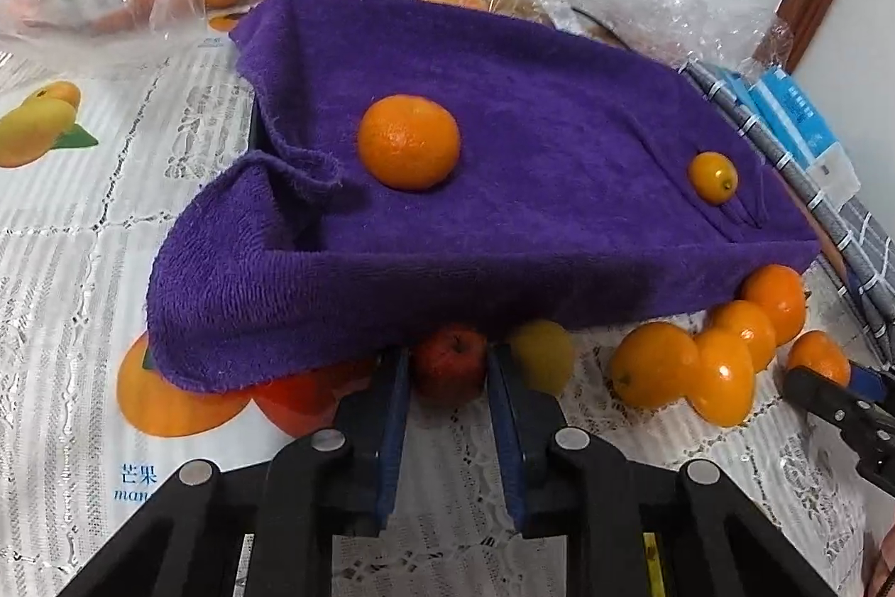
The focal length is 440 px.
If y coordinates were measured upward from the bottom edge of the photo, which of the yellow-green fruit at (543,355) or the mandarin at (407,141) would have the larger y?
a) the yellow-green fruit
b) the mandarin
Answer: b
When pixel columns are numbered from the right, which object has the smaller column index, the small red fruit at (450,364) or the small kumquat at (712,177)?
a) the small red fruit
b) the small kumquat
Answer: b
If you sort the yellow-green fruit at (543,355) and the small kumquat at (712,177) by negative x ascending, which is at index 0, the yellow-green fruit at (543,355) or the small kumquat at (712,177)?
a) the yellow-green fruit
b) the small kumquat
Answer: b
